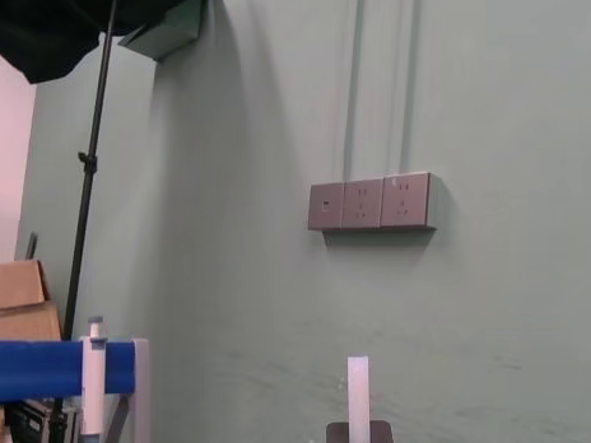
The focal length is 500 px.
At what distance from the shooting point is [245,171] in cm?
119.5

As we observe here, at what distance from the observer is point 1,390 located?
1.883 feet

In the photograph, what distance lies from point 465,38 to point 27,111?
7.673 ft

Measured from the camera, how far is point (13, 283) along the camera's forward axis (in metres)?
1.69

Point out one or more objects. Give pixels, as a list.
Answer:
- stirring rod [359,423]

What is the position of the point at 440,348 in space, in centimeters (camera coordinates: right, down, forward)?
(22.5, 19.8, 75.7)

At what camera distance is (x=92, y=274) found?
5.748 feet

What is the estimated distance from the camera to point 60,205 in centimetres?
212.6

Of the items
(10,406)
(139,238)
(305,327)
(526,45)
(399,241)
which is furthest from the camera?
(10,406)

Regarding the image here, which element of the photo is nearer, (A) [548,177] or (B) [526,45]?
(A) [548,177]

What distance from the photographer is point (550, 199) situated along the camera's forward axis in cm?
67.3

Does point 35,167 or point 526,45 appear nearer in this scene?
point 526,45

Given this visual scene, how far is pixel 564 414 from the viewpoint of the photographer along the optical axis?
0.61 m

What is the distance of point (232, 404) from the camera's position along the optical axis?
1100mm

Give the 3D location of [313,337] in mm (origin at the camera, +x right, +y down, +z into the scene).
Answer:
(36, 225, 952)

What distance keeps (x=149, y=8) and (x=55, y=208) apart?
1210mm

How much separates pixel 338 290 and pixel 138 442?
1.397ft

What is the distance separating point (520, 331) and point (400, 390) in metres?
0.23
